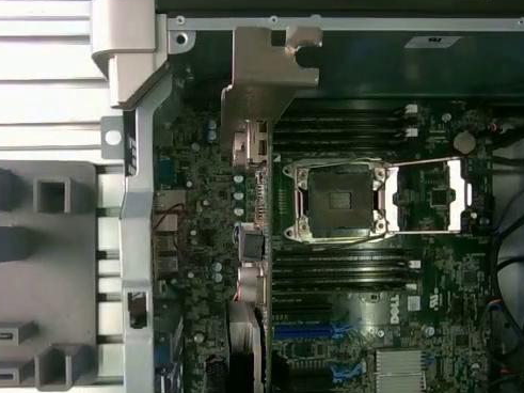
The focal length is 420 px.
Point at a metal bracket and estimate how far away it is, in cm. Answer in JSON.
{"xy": [128, 34], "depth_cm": 22.2}
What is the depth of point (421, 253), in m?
0.383
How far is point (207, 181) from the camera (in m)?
0.375
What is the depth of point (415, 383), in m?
0.381
